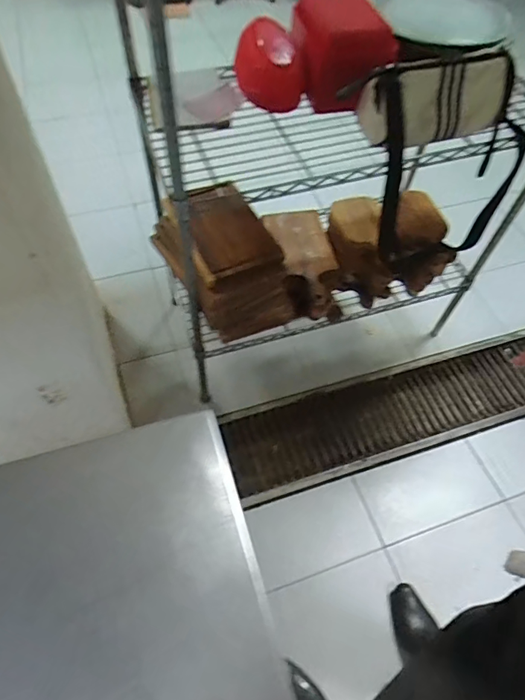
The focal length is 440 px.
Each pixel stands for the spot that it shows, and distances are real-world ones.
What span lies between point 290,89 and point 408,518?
1.21m

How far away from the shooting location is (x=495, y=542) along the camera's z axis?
129.6cm

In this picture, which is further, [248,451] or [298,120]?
[248,451]

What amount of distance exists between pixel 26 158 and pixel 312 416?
1.17 metres

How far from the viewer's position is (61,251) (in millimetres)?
1392

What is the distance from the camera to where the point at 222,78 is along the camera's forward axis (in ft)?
3.65

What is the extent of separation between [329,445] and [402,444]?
24.6 cm

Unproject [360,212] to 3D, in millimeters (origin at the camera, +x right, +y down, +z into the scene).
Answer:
(297, -416, 1330)

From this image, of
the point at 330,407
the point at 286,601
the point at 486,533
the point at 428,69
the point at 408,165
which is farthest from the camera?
the point at 330,407

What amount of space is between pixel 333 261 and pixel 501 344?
0.90 metres

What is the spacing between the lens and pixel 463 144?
0.93 meters

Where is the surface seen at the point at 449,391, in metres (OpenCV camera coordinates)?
(0.702, 0.155, 1.647)

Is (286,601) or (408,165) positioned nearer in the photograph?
(408,165)

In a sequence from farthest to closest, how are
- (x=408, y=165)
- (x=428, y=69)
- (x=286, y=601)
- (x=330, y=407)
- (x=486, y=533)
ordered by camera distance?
(x=330, y=407)
(x=486, y=533)
(x=286, y=601)
(x=408, y=165)
(x=428, y=69)

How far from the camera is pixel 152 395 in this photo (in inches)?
58.71

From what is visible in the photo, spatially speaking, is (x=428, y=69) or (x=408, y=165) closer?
(x=428, y=69)

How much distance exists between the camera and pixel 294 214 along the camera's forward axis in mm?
1373

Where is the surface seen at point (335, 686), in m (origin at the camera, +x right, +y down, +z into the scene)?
(0.181, 0.838, 1.095)

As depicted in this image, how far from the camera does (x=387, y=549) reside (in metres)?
1.27

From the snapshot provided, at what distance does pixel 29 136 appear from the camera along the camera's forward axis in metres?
1.16

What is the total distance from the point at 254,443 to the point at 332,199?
2.736ft

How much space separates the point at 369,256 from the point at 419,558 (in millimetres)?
875

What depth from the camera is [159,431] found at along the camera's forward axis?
0.48 meters
